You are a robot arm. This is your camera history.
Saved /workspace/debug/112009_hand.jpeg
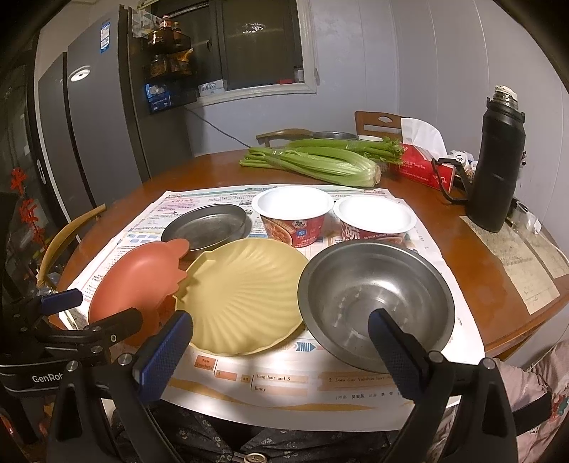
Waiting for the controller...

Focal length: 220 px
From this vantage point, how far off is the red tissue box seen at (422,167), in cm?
Its depth is about 43.0 cm.
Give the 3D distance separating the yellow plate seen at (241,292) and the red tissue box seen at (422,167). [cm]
That's roughly 50.2 cm.
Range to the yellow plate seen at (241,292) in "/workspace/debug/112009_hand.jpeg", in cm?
23.2 cm from the camera.
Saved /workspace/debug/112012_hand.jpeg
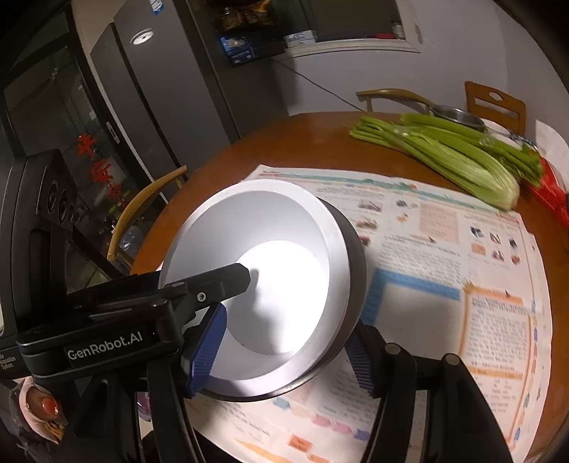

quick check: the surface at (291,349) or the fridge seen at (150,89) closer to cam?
The surface at (291,349) sits closer.
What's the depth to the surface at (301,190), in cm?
The camera is 10.1 cm from the surface at (301,190).
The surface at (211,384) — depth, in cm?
Somewhere near 8.5 cm.
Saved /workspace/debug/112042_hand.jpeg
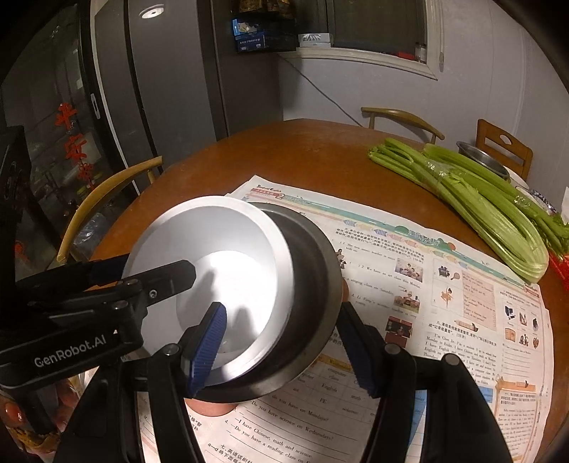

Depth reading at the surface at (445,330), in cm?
15.6 cm from the camera.
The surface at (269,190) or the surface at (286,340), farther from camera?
Probably the surface at (269,190).
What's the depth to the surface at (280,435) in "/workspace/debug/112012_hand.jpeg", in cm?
Approximately 14.3 cm.
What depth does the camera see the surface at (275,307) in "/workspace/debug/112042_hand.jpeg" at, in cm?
The surface at (275,307) in "/workspace/debug/112042_hand.jpeg" sits about 9.8 cm away.
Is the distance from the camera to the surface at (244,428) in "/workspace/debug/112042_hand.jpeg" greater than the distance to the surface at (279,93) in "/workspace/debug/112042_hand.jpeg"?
nope
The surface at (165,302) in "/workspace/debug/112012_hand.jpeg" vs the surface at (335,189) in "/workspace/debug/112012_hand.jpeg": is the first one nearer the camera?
yep
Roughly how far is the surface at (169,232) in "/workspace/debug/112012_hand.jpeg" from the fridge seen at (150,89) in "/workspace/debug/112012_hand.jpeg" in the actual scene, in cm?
About 100.9 cm.
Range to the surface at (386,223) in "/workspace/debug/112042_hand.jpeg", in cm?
Maybe 25.9 cm.
